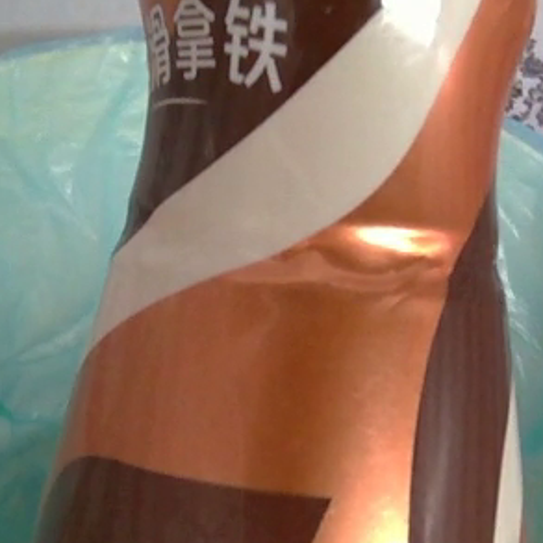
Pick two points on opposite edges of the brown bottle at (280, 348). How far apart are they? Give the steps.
Actual span ≈ 4.1 cm
Edges: (92, 347), (509, 350)
Span in the image = √((509 − 92)² + (350 − 347)²) = 417 px
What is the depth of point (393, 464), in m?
0.063
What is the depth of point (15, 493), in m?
0.342
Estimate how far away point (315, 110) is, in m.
0.066
